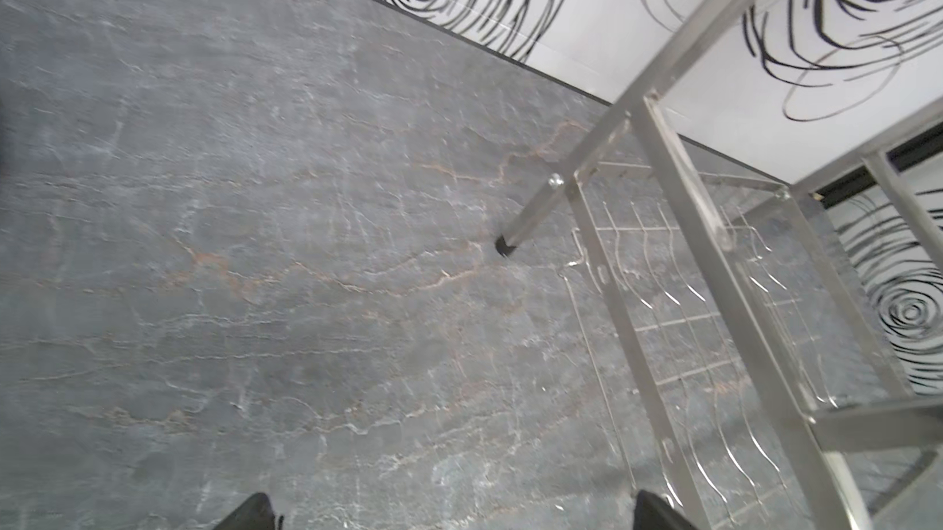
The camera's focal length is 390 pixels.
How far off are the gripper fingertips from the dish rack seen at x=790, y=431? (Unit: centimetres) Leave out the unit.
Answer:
13.5
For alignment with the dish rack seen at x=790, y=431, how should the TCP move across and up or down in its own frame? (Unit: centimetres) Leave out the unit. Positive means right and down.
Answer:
12.6, 2.1
